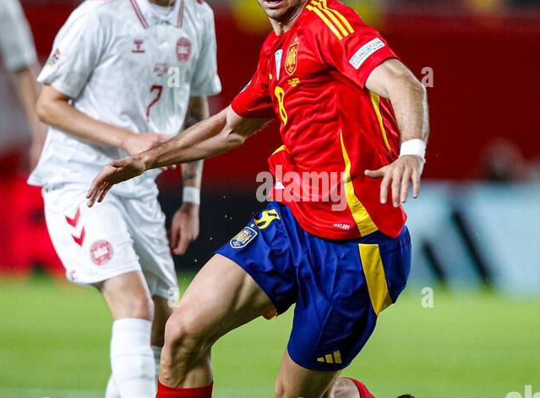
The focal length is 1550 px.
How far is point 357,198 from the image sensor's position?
6.46 meters

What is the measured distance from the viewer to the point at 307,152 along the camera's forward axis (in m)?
6.53

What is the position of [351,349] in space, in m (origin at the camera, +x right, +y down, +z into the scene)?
(0.35, 0.63, 6.55)

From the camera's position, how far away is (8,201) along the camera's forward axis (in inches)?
771

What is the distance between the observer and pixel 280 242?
6.49m

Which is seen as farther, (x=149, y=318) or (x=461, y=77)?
(x=461, y=77)

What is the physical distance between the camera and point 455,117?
2291 centimetres

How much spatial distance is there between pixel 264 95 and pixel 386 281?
96 cm

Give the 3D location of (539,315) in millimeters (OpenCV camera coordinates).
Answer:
(3078, 1326, 17669)

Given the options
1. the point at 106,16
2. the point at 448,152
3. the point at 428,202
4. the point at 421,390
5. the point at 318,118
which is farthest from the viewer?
the point at 448,152

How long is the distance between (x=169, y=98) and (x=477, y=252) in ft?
42.0

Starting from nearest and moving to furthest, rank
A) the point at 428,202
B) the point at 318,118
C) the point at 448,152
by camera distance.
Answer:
1. the point at 318,118
2. the point at 428,202
3. the point at 448,152

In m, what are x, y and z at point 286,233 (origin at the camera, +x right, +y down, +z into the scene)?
(0.07, 0.14, 6.53)

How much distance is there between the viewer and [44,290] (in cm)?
1973

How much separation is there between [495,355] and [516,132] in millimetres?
9649

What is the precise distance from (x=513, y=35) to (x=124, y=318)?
16.4 meters

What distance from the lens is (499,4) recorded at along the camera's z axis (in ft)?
77.9

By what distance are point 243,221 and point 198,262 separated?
54 cm

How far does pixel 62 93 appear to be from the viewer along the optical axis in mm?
7615

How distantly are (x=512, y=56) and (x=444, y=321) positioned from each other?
6.73 m

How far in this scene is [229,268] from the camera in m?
6.44

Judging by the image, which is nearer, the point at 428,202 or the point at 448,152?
the point at 428,202

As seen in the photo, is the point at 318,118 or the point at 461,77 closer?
the point at 318,118
